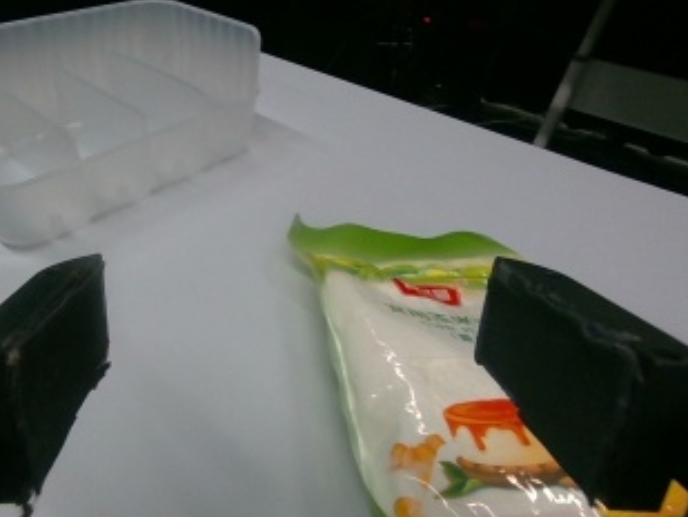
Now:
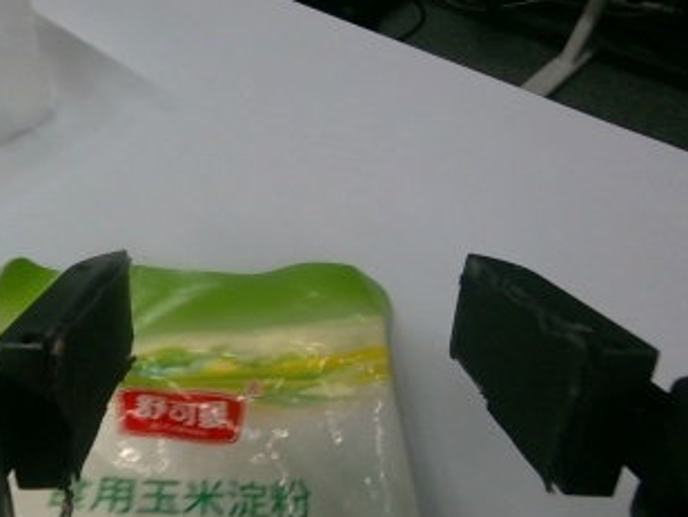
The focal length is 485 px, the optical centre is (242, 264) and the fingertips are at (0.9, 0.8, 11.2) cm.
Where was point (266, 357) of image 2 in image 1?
[462, 269]
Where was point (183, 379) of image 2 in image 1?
[416, 279]
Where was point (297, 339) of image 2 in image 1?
[475, 262]
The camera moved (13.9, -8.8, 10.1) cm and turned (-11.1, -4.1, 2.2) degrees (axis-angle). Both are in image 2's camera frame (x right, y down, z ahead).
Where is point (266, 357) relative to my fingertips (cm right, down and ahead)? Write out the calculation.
In image 1: (462, 269)
Lens distortion: small
Corrected for the turn = (462, 269) rotated by (11.1, 4.1, -2.2) degrees = (508, 163)
Shift in x = 508 − 266 = 242 px
Pixels from centre = 508 − 242 = 266 px
Depth = (focal length × move right − pixels from centre × move ahead) ÷ shift = (485 × 13.9 − 266 × 10.1) ÷ 242 = (6741.5 − 2686.6) ÷ 242 = 4054.9 ÷ 242 = 16.8 cm
Right of the camera = (x − centre x) × depth ÷ focal length = (266 − 242) × 16.8 ÷ 485 = 0.8 cm
Down from the camera = (y − centre y) × depth ÷ focal length = (357 − 264) × 16.8 ÷ 485 = 3.2 cm
From the fingertips = (right, down, depth) − fingertips = (0.8, 3.2, 16.8) − (0.9, 0.8, 11.2) = (-0.1, 2.4, 5.6) cm
Would closing now pinch that exact spot? no
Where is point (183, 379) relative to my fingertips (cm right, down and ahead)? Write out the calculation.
In image 1: (416, 279)
Lens distortion: small
Corrected for the turn = (416, 279) rotated by (11.1, 4.1, -2.2) degrees = (458, 176)
Shift in x = 458 − 183 = 275 px
Pixels from centre = 458 − 242 = 216 px
Depth = (focal length × move right − pixels from centre × move ahead) ÷ shift = (485 × 13.9 − 216 × 10.1) ÷ 275 = (6741.5 − 2181.6) ÷ 275 = 4559.9 ÷ 275 = 16.6 cm
Right of the camera = (x − centre x) × depth ÷ focal length = (183 − 242) × 16.6 ÷ 485 = -2.0 cm
Down from the camera = (y − centre y) × depth ÷ focal length = (379 − 264) × 16.6 ÷ 485 = 3.9 cm
From the fingertips = (right, down, depth) − fingertips = (-2.0, 3.9, 16.6) − (0.9, 0.8, 11.2) = (-2.9, 3.1, 5.4) cm
Would closing now pinch that exact spot? no
